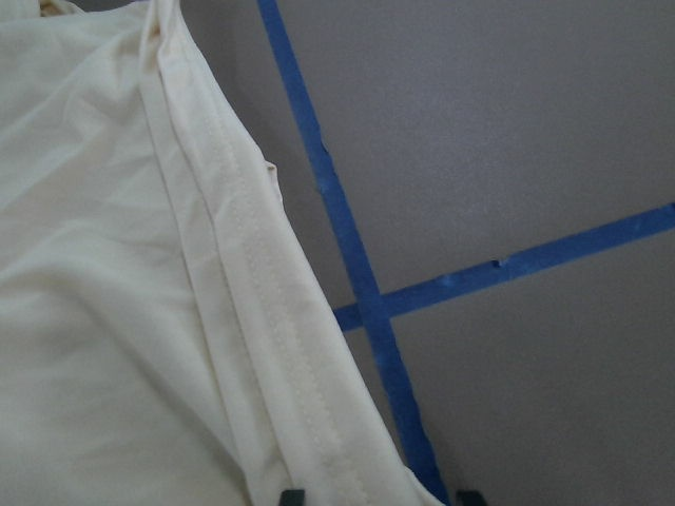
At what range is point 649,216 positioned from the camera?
0.193m

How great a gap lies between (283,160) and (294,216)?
0.030 meters

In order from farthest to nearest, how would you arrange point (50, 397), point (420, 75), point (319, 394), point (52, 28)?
point (52, 28), point (420, 75), point (50, 397), point (319, 394)

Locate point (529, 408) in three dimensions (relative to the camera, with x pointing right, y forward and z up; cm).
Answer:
(6.7, 17.0, -5.5)

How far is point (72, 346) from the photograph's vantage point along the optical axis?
0.638 ft

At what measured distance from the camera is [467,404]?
17.3cm

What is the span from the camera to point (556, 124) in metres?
0.215

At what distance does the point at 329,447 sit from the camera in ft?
0.524

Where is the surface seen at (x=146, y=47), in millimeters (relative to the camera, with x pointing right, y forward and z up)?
(-99, 250, 104)

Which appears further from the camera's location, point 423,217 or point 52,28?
point 52,28

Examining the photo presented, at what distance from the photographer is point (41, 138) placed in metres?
0.236

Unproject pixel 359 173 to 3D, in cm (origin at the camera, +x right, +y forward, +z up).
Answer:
(0.9, 21.8, 3.5)

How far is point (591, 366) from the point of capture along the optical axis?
0.566ft

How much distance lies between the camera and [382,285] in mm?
196

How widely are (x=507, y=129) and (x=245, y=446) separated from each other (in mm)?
170

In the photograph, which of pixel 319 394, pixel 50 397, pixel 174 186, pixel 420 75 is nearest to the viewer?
pixel 319 394

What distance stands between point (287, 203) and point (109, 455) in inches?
4.73

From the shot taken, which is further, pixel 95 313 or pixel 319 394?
pixel 95 313

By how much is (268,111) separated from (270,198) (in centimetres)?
6.1

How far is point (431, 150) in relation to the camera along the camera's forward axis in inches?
8.59

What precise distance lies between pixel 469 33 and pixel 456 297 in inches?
5.46

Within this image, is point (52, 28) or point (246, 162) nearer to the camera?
point (246, 162)

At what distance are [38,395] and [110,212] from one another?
0.080 meters
